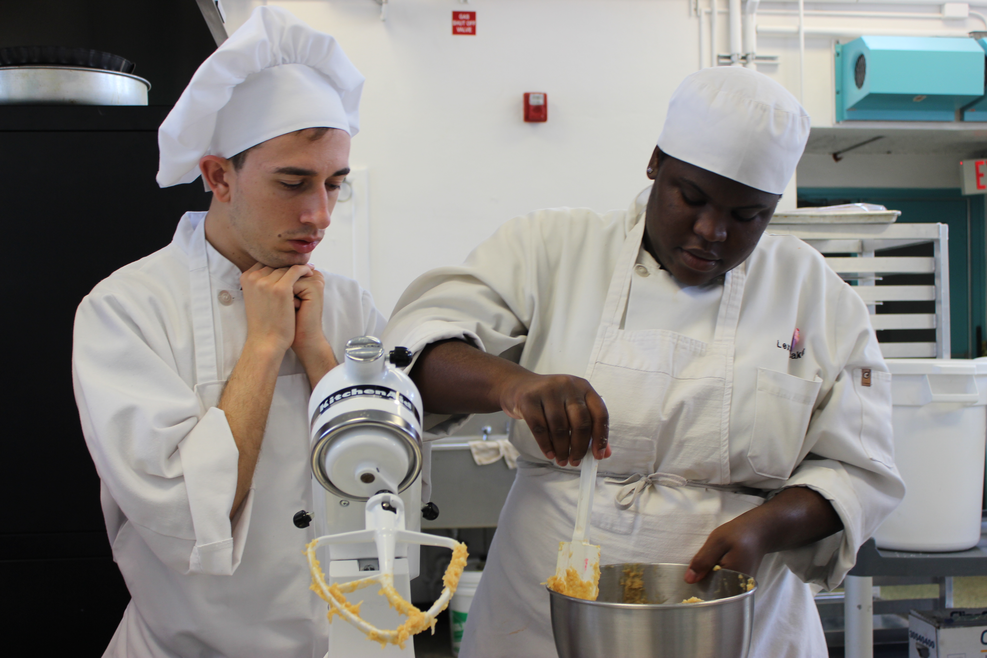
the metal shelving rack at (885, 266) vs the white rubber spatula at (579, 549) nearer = white rubber spatula
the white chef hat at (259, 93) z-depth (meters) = 1.417
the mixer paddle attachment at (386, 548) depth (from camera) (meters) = 1.004
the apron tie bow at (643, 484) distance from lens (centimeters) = 144.7
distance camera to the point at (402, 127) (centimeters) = 357.5
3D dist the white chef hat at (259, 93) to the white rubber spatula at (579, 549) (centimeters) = 77.4
